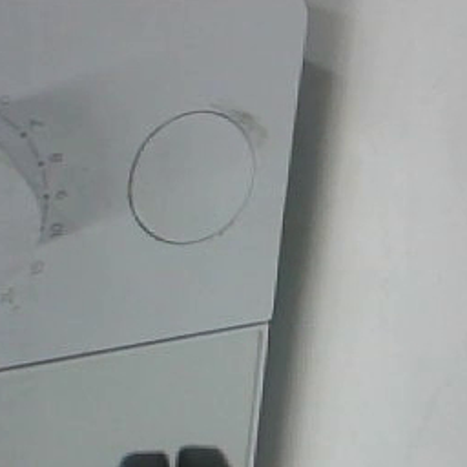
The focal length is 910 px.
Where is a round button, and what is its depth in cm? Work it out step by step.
Position in the image: (192, 177)
Edges: (131, 208), (250, 149)
Size in pixels = sqrt((250 - 131)^2 + (208 - 149)^2) = 133 px
Actual size ≈ 3.4 cm
Distance from the camera = focal length * actual size / size in pixels = 910 * 3.4 / 133 = 23.3 cm
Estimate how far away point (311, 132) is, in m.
0.25
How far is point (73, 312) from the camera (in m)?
0.23
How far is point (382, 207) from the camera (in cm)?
22.6
